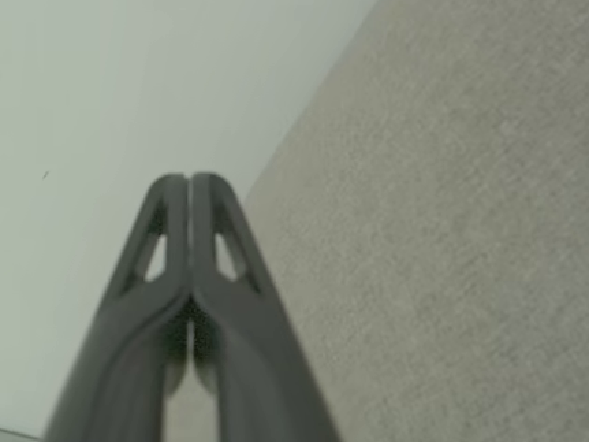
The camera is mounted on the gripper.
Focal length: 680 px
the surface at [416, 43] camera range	0.357 meters.
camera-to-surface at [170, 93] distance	0.673 meters.
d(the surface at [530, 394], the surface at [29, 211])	0.681 meters.
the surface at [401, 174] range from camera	0.324 meters.
